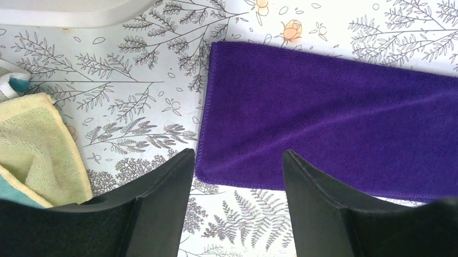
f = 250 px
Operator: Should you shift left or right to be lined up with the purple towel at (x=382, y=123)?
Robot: right
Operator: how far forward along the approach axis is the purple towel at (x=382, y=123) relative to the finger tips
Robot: 8.6 cm
